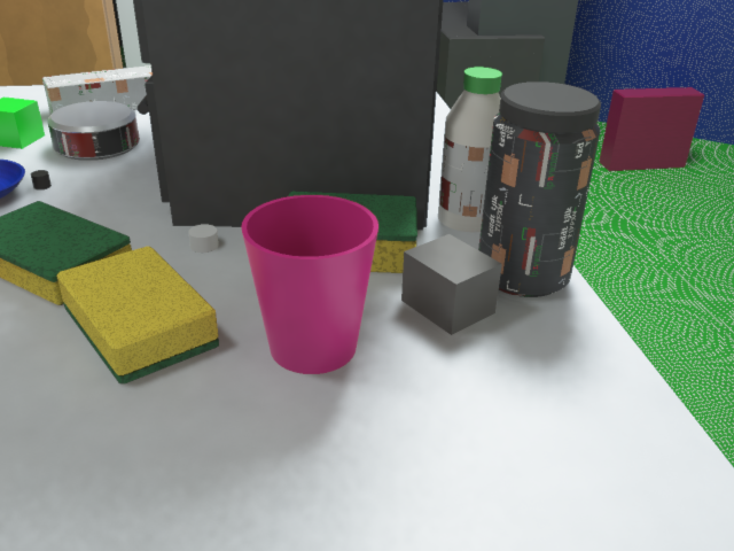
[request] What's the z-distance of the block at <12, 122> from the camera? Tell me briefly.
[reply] Close to 29.2 in.
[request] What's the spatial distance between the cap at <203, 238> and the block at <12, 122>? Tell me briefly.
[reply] Best guess: 12.0 in.
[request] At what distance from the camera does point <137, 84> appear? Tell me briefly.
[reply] 33.5 in.
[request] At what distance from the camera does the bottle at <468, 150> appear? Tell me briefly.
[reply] It's roughly 23.2 in from the lens.
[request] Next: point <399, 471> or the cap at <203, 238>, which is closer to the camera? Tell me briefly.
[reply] Point <399, 471>, I think.
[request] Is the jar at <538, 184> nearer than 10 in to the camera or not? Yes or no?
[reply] no
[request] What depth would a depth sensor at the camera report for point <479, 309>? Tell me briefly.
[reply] It's 20.0 in away.
